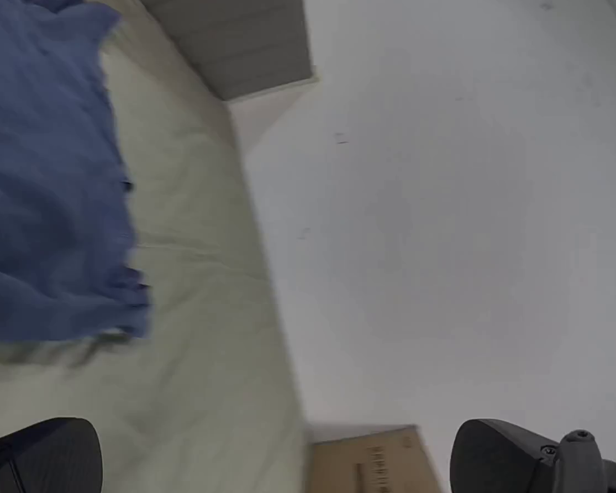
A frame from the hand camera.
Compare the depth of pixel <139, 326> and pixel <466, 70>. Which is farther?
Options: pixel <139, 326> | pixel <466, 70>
pixel <466, 70>
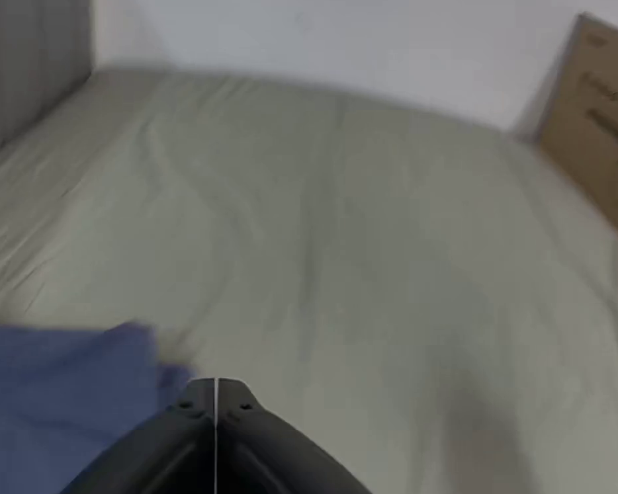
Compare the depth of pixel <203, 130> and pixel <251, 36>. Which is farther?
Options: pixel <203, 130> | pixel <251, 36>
pixel <251, 36>
